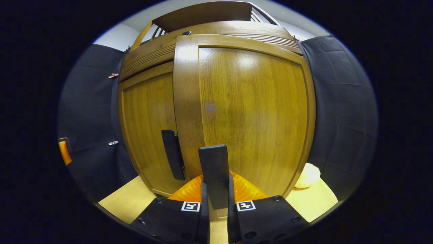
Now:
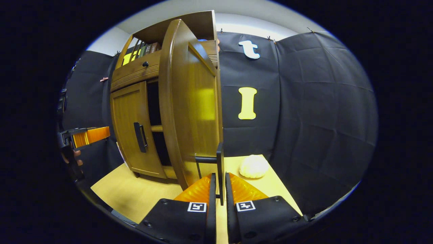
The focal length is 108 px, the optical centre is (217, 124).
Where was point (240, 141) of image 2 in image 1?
hidden
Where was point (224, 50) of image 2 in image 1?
hidden
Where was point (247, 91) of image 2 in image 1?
hidden
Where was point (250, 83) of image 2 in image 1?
hidden
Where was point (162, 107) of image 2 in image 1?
moved
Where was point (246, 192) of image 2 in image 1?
on the gripper
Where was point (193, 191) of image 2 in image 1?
on the gripper
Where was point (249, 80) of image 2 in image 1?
hidden
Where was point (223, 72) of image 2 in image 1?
hidden
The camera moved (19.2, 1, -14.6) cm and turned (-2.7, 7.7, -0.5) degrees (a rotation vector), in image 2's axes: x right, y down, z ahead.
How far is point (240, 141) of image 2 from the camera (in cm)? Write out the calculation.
Same point in image 1: hidden, so can't triangulate
Depth by eye ~ 102.8 cm
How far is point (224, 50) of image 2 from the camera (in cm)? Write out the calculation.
Same point in image 1: hidden, so can't triangulate
Depth by eye ~ 79.3 cm
